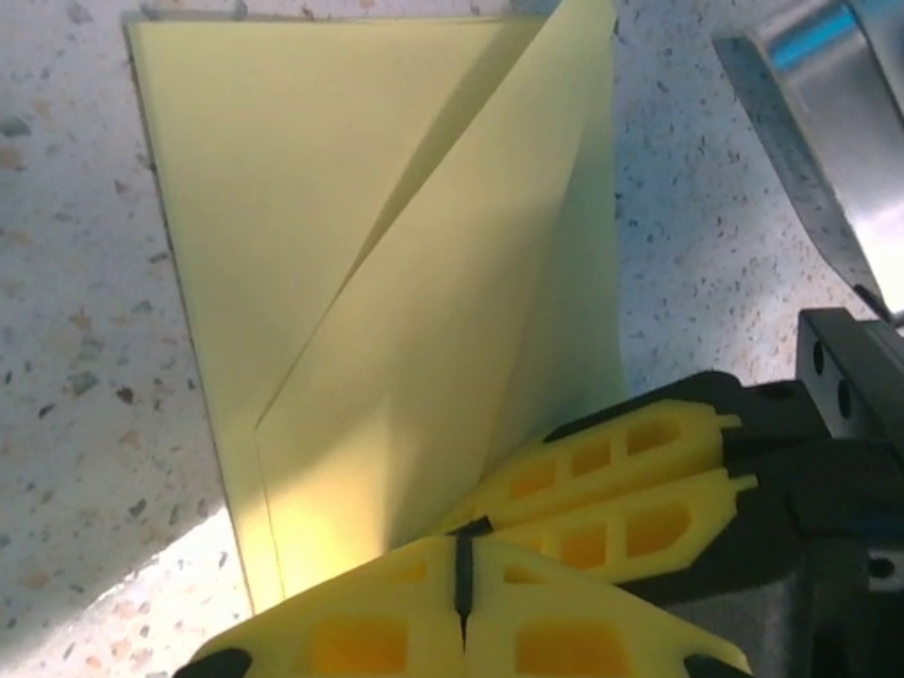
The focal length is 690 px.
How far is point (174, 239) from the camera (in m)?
0.092
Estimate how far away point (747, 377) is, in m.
0.200
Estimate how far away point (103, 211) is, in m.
0.086
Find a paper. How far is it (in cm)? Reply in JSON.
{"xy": [388, 190], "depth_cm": 11.2}
